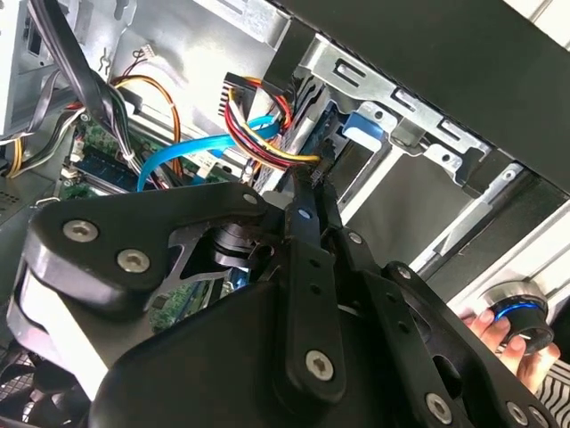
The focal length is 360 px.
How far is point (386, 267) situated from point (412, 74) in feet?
0.217

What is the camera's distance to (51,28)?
159 mm

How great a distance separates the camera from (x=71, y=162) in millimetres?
299

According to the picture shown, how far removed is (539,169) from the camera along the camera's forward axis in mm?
135

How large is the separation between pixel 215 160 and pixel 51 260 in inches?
8.35

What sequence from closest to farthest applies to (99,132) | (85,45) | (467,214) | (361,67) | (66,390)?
(361,67) → (467,214) → (85,45) → (99,132) → (66,390)

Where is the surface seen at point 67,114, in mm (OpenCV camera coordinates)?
(-178, -81, 289)

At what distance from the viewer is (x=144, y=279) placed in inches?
2.67

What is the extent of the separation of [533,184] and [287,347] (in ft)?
0.426

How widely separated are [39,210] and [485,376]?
0.107m

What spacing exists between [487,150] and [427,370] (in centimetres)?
10.1

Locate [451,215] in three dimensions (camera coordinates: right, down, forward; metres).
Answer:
(0.089, 0.002, 0.185)

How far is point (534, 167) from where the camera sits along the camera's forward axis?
5.31 inches

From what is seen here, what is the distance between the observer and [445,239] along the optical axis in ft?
0.533

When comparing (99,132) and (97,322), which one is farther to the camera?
(99,132)

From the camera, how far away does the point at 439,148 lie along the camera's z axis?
0.149 meters

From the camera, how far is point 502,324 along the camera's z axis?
37.0cm

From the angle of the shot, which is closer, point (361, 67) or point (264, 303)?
point (264, 303)

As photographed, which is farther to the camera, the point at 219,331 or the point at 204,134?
the point at 204,134

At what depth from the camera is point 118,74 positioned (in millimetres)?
284

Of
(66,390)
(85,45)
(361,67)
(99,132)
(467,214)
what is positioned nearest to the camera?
(361,67)

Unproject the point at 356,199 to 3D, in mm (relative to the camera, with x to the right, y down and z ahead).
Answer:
(35, -6, 169)

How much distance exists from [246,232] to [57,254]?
0.055 meters
